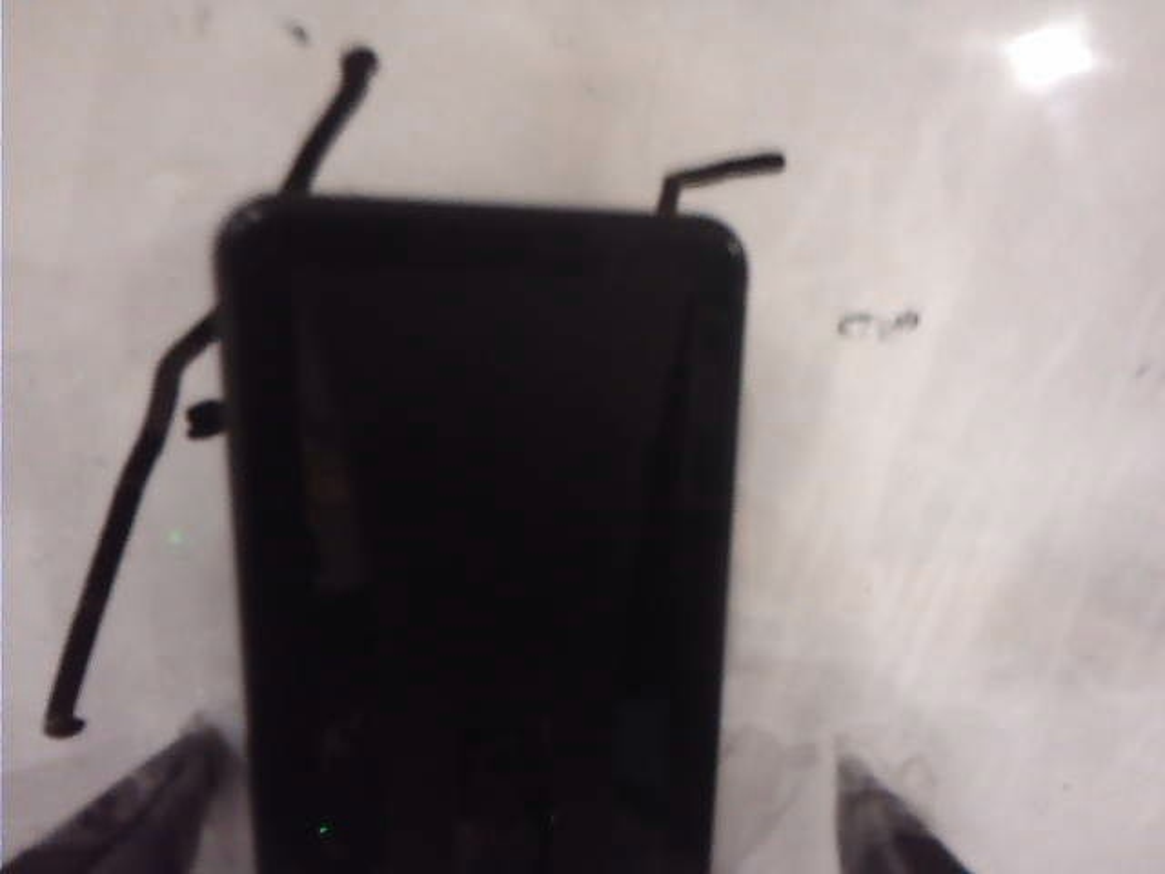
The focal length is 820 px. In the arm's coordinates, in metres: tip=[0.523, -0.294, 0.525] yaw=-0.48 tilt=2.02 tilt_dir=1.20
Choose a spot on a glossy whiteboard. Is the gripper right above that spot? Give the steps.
Glossy whiteboard: pixel (945, 545)
Going straight down, the gripper lands at: (517, 770)
Error right in the image: about 0.054 m
Error up in the image: about 0.029 m
Image right, in the arm's axes = (cos(yaw), sin(yaw)) = (cos(-0.48), sin(-0.48)) = (0.887, -0.462)
Image up, in the arm's axes = (-sin(yaw), cos(yaw)) = (0.462, 0.887)
Move = error right * image right + error up * image up = 0.054 * (0.887, -0.462) + 0.029 * (0.462, 0.887) = (0.061, 0.001) m
Goal = tip + move = (0.523, -0.294) + (0.061, 0.001) = (0.584, -0.293) m
Distance to move = sqrt(0.061^2 + 0.001^2) = 0.061 m
Lined up (within 0.02 m)? 0.061 >= 0.02, so no
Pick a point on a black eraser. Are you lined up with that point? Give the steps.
Black eraser: pixel (483, 530)
Going straight down, the gripper lands at: (517, 770)
Error right in the image: about -0.010 m
Error up in the image: about 0.005 m
Image right, in the arm's axes = (cos(yaw), sin(yaw)) = (cos(-0.48), sin(-0.48)) = (0.887, -0.462)
Image up, in the arm's axes = (-sin(yaw), cos(yaw)) = (0.462, 0.887)
Move = error right * image right + error up * image up = -0.010 * (0.887, -0.462) + 0.005 * (0.462, 0.887) = (-0.007, 0.009) m
Goal = tip + move = (0.523, -0.294) + (-0.007, 0.009) = (0.516, -0.285) m
Distance to move = sqrt((-0.007)^2 + 0.009^2) = 0.011 m
Lined up (within 0.02 m)? 0.011 < 0.02, so yes
